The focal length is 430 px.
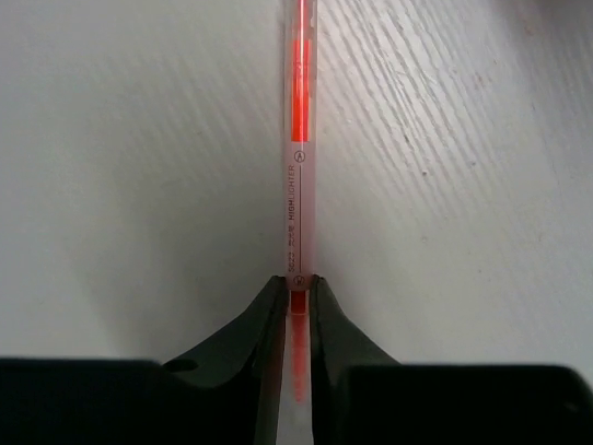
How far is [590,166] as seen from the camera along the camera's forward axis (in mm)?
144

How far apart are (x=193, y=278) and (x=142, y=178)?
0.130ft

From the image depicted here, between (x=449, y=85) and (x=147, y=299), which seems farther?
(x=147, y=299)

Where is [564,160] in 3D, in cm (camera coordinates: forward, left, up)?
(14.4, -9.3, 2.2)

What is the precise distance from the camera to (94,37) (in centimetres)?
14.4

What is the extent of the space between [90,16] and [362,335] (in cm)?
13.2

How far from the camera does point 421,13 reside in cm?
13.8

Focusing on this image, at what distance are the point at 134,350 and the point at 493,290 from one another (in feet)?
0.454

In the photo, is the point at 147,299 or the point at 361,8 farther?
the point at 147,299

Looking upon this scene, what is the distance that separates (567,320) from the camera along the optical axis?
0.155 metres

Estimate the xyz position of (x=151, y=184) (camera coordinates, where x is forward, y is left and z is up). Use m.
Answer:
(0.153, 0.051, 0.013)

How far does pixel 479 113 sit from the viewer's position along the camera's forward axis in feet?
0.467

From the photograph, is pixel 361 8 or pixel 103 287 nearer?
pixel 361 8

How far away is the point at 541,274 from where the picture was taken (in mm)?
152

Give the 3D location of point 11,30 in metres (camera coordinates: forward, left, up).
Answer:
(0.145, 0.093, 0.063)

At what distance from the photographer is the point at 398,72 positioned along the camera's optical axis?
0.464 feet

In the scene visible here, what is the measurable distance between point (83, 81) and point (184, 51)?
1.40 inches

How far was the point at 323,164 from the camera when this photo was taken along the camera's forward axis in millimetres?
148

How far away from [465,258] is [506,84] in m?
0.061

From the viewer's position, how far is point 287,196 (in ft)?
0.495

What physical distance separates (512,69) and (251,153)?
0.300 ft
